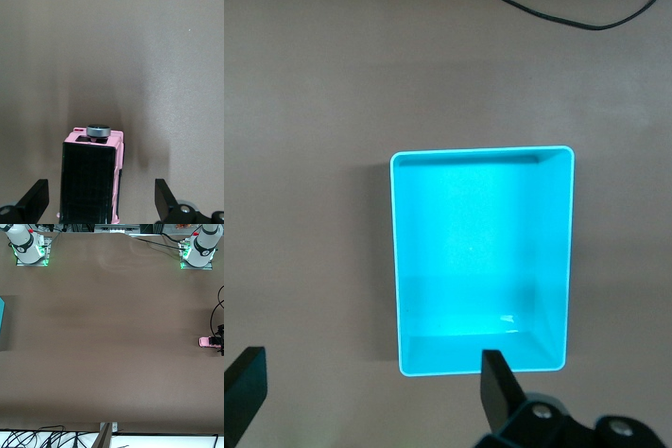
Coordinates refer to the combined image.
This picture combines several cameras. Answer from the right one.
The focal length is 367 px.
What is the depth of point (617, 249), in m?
0.60
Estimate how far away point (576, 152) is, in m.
0.57
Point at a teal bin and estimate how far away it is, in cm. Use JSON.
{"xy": [479, 260], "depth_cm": 60.4}
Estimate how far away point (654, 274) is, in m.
0.60
